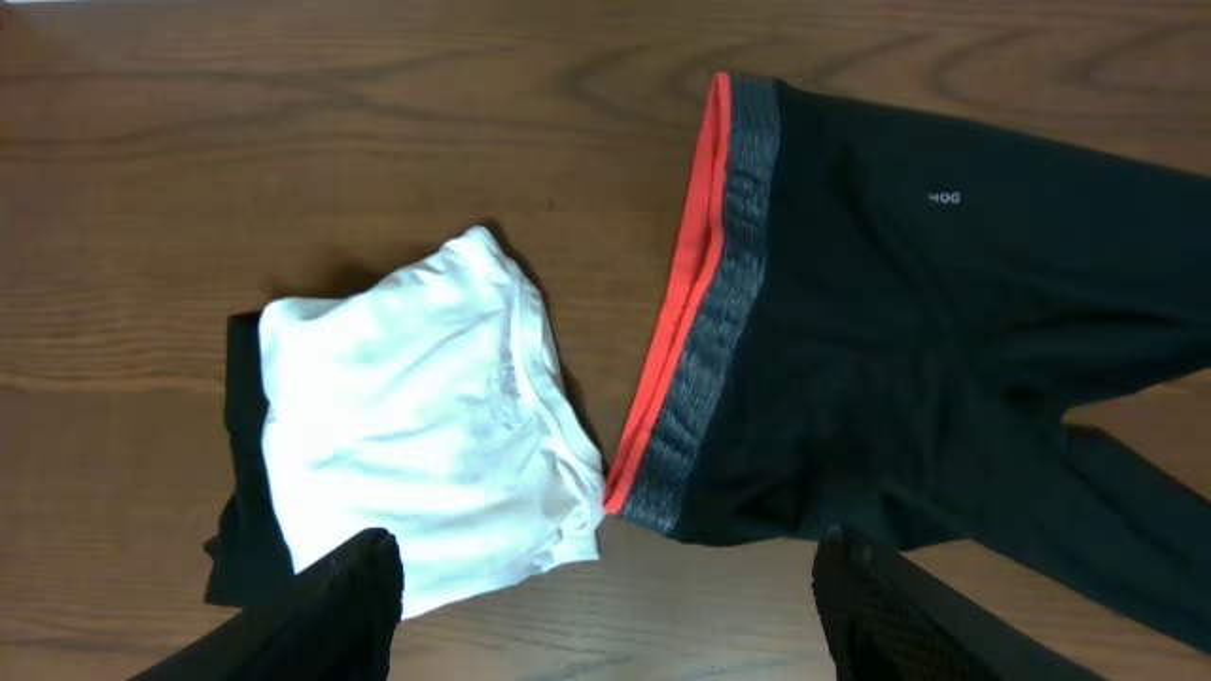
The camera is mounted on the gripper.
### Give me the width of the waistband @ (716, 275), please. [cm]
About 6.2 cm

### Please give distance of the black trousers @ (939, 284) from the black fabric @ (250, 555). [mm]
About 512 mm

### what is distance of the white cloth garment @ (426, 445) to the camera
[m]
About 0.386 m

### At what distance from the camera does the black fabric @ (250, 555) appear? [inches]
About 15.6 in

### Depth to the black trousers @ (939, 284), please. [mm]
About 448 mm

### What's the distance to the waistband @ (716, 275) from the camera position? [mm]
About 447 mm

